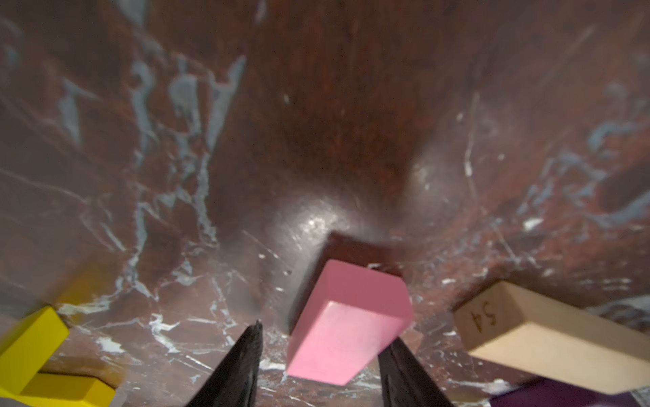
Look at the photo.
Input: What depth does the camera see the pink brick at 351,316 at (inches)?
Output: around 2.8 in
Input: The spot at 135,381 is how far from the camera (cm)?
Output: around 18.1 cm
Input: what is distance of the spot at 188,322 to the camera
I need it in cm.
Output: around 11.5 cm
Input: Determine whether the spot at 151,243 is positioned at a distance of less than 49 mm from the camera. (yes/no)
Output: no
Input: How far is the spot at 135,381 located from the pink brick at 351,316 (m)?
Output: around 0.216 m
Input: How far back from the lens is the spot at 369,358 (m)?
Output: around 0.085 m
